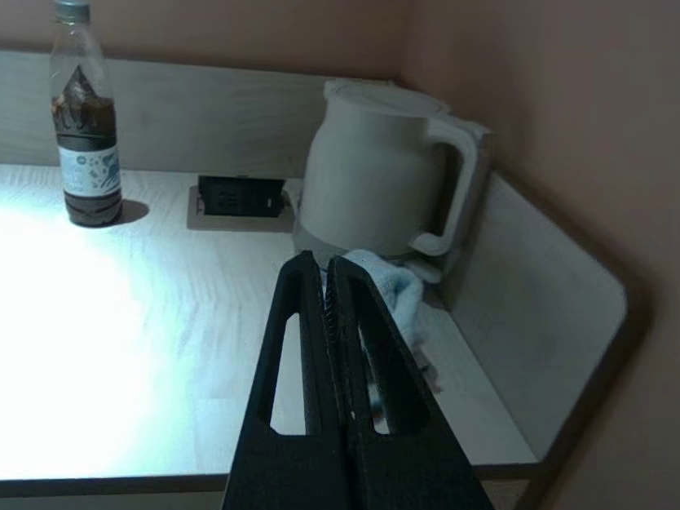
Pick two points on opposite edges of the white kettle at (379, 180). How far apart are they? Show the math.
Physical span ≈ 17.3 cm
Endpoints: (306, 163), (473, 203)
Apparent span = √((473 - 306)² + (203 - 163)²) = 172 px
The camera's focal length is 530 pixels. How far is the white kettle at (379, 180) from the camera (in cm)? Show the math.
Depth = focal length · physical span / apparent span = 530 · 17.3 / 172 = 53.3 cm
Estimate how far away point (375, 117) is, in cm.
46.5
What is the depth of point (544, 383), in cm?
39.0
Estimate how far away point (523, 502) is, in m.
0.416
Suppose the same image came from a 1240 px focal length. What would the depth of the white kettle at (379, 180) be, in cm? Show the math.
Depth = focal length · physical span / apparent span = 1240 · 17.3 / 172 = 124.7 cm
